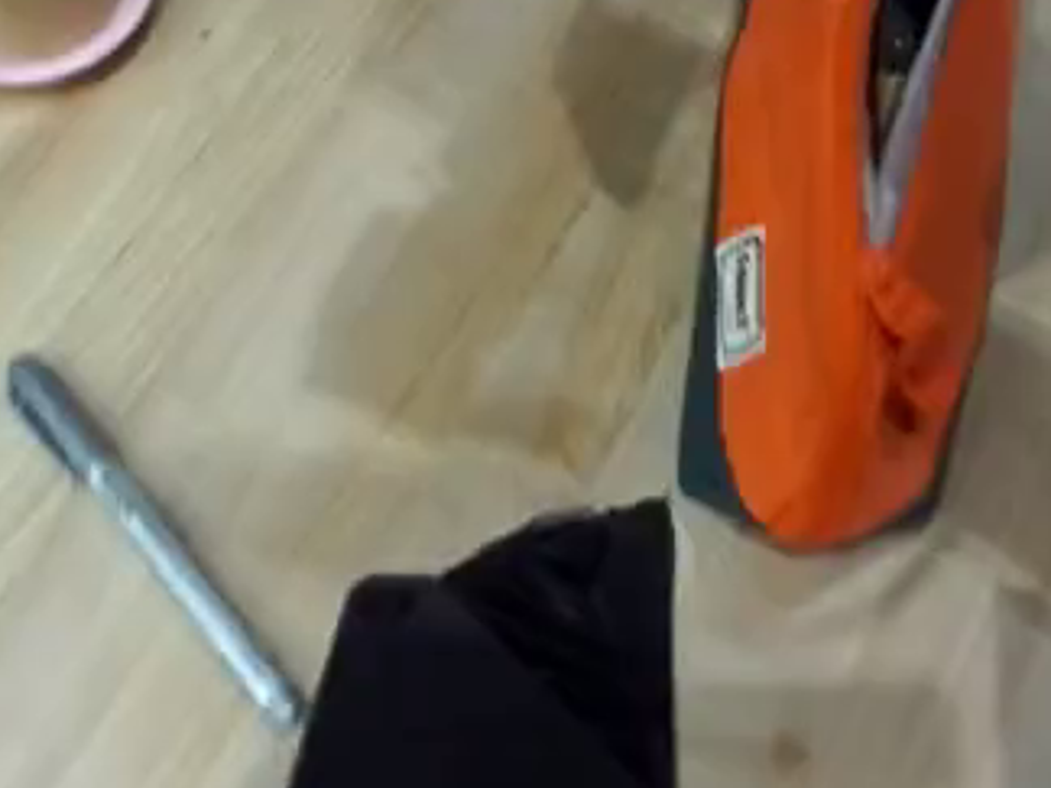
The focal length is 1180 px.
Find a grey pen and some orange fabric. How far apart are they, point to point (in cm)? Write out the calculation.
Grey pen: pixel (50, 410), depth ≈ 34.5 cm
Orange fabric: pixel (835, 410), depth ≈ 28.5 cm
Difference in the image plane ≈ 22.1 cm
Depth difference = 34.5 − 28.5 = 6.0 cm
Total distance = √(difference in the image plane² + depth difference²) = √(22.1² + 6.0²) = 22.9 cm
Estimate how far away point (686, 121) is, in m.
0.397
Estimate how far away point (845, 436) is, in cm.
28.7
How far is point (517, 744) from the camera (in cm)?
11.3
